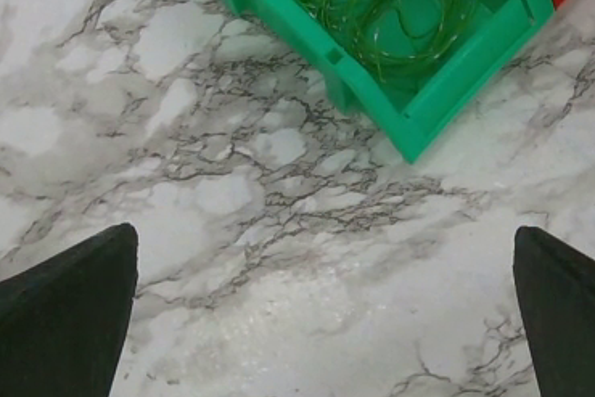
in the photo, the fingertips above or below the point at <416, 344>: above
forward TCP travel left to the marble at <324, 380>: 47 mm
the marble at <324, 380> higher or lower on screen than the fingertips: lower
